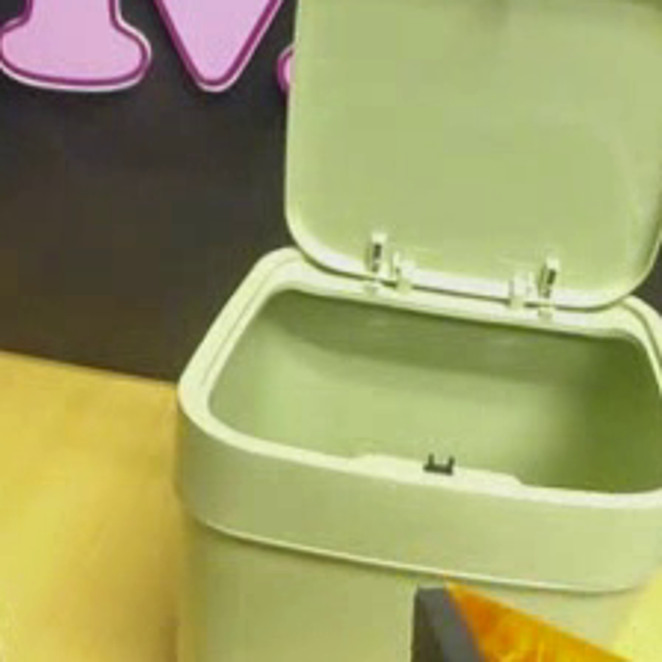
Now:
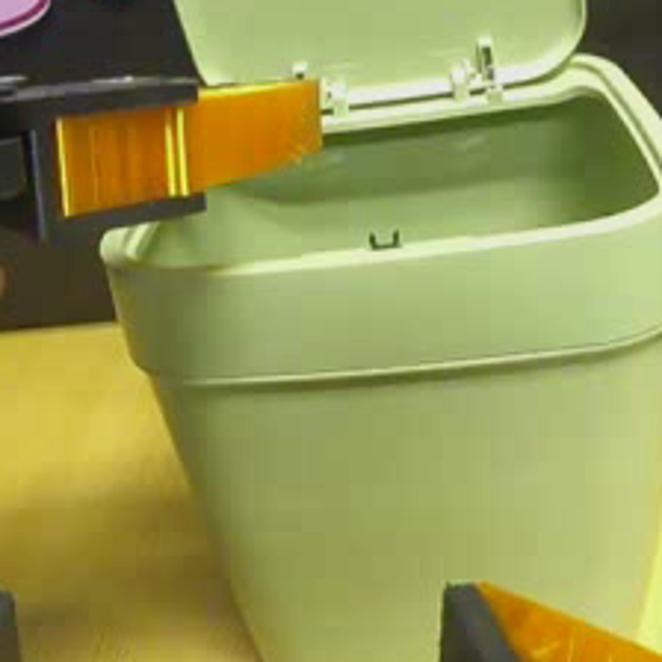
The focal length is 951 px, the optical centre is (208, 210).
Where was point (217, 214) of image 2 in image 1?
[260, 349]
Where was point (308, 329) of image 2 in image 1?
[334, 514]
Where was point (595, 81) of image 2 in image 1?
[638, 328]
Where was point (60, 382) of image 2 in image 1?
[35, 417]
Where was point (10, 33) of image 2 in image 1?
[95, 92]
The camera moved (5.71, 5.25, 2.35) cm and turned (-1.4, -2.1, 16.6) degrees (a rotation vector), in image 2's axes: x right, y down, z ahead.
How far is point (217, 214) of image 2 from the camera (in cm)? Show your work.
Same point in image 1: (260, 349)
Lens distortion: too large to triangulate
Depth by eye ≈ 46.8 cm
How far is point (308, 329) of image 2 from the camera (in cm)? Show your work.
Same point in image 1: (334, 514)
Lens distortion: too large to triangulate
Depth by eye ≈ 27.3 cm
